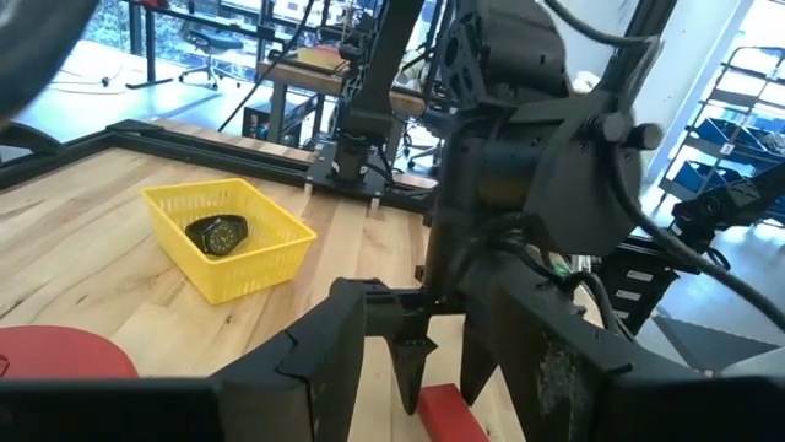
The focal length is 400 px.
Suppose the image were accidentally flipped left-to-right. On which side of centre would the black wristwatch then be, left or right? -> Right
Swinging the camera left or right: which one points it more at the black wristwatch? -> Left
